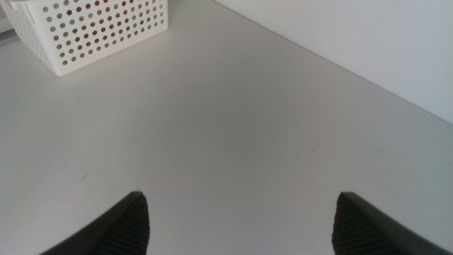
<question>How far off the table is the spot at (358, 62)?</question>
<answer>Roughly 0.031 m.</answer>
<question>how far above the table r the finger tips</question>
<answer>Roughly 0.262 m.</answer>
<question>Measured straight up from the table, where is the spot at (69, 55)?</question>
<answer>Roughly 0.048 m.</answer>
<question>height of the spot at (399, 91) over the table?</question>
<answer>Roughly 0.016 m.</answer>
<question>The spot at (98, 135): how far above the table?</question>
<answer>Roughly 0.000 m.</answer>
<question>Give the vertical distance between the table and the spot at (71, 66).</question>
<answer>Roughly 0.026 m.</answer>
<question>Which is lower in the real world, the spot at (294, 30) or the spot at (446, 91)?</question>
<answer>The spot at (294, 30).</answer>
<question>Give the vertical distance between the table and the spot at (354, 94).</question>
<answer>Roughly 0.000 m.</answer>
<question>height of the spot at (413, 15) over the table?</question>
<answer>Roughly 0.146 m.</answer>
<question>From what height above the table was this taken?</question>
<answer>Roughly 0.370 m.</answer>
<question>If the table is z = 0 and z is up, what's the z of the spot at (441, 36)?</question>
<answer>Roughly 0.133 m.</answer>
